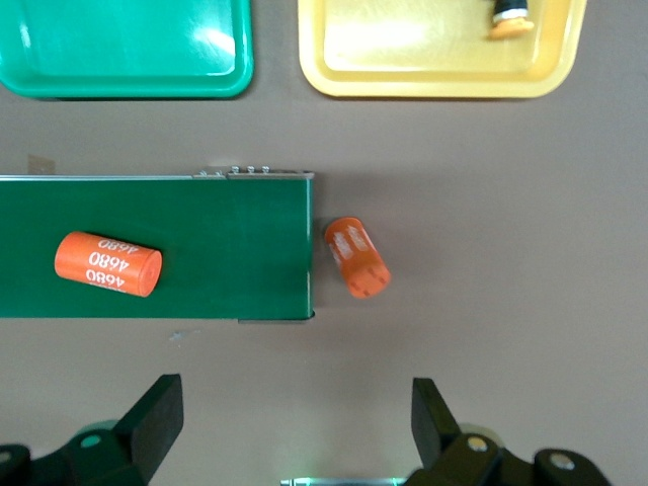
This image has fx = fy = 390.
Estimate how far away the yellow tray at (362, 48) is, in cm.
37.6
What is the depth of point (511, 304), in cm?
49.4
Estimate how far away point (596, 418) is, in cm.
55.6
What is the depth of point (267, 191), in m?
0.376
